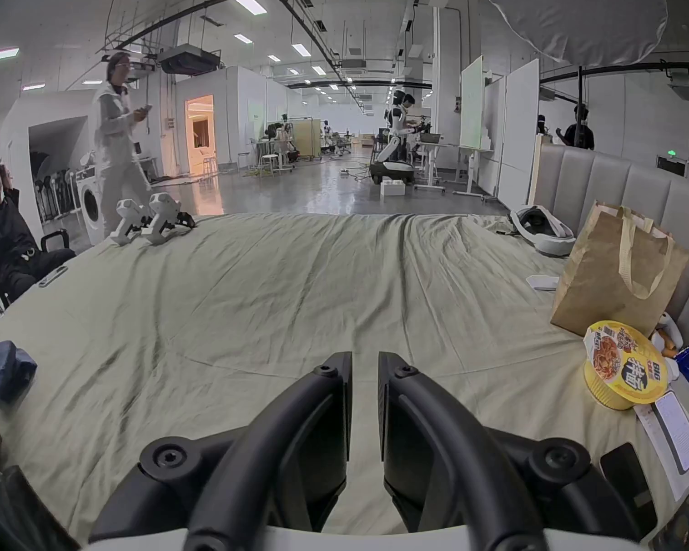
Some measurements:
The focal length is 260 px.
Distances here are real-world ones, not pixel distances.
Going straight from the spot at x=479, y=142 to the spot at x=215, y=249 covers 3636 millimetres.
Between the spot at x=158, y=197 and the spot at x=479, y=142, the object deeper in the scene is the spot at x=479, y=142.
Of the spot at x=215, y=249 and the spot at x=500, y=212, the lower depth value goes to the spot at x=215, y=249.
The spot at x=335, y=235 sits deeper in the scene than the spot at x=508, y=322, by 378 millimetres.
Taking depth into account, the spot at x=158, y=197 and the spot at x=499, y=229 are 1273 millimetres apart.
The distance of the spot at x=500, y=212 from the spot at x=335, y=235 is about 2730 millimetres.
The z-distance from the camera to the spot at x=499, y=229 is 816 millimetres.
